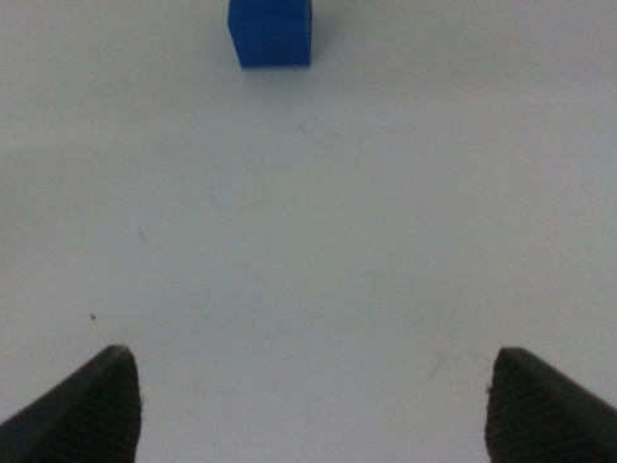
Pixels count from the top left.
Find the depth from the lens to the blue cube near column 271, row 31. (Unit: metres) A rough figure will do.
Around 0.37 m
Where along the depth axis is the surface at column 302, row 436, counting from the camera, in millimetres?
Around 328 mm
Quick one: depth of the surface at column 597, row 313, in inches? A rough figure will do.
Around 13 in
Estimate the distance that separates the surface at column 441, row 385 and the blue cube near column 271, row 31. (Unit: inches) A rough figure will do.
Around 9 in
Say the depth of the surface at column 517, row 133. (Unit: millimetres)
Around 385 mm
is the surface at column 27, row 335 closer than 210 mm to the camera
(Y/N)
N
